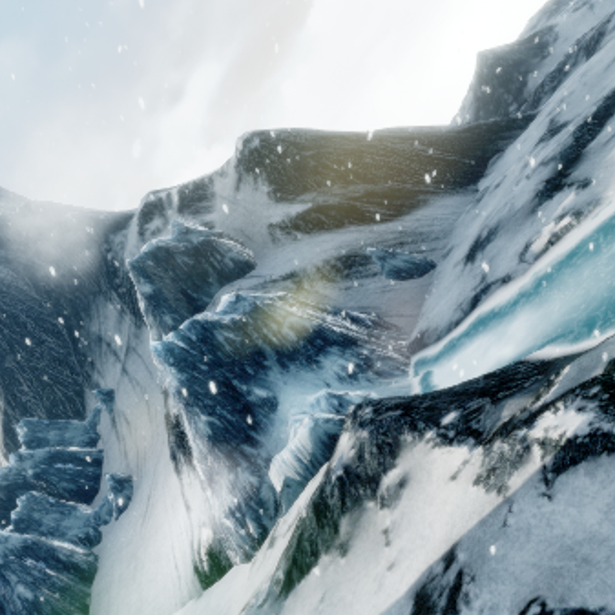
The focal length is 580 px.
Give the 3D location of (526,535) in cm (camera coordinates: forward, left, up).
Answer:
(453, -169, -180)

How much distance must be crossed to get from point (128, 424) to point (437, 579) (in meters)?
25.8

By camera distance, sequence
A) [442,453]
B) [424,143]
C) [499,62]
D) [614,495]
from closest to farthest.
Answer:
[614,495], [442,453], [424,143], [499,62]

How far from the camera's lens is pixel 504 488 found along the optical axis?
5322 mm

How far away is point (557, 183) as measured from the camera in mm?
14202

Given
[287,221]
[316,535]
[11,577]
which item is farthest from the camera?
[287,221]

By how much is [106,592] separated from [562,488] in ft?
63.9

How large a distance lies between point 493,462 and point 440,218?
17.5 meters

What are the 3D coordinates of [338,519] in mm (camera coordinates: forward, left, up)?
(8441, -448, -3180)

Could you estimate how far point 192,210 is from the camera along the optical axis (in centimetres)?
3362

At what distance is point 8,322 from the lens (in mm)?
38705

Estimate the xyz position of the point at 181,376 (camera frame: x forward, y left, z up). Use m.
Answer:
(17.56, 3.92, -2.18)

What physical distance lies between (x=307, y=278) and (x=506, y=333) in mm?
11691

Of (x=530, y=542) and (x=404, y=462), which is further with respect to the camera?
(x=404, y=462)

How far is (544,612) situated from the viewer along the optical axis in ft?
12.3

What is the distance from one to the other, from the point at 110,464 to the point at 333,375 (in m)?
17.8

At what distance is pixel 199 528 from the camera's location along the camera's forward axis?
15.9 meters

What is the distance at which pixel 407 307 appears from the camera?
61.7 ft

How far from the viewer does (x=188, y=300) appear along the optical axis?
25.1 metres

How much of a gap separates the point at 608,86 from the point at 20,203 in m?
44.5

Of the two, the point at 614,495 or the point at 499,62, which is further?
the point at 499,62

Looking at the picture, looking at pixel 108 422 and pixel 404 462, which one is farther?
pixel 108 422

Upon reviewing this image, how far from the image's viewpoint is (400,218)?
2407 cm
